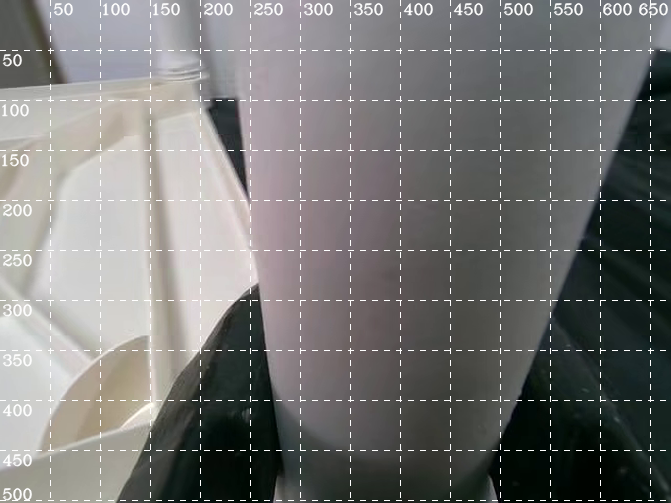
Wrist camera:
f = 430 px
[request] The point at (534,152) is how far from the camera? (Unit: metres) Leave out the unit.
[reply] 0.046
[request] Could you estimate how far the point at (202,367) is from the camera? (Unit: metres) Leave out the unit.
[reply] 0.061
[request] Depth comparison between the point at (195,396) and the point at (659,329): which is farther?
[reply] point at (659,329)
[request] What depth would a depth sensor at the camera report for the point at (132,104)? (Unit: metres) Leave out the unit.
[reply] 0.400
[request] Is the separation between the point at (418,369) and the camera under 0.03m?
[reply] no
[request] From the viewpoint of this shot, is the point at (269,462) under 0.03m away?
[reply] no
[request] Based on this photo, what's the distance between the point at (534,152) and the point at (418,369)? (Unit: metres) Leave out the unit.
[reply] 0.028
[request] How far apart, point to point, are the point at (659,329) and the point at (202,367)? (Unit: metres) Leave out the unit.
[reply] 0.216
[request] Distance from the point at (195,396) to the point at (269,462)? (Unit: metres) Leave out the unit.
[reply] 0.015
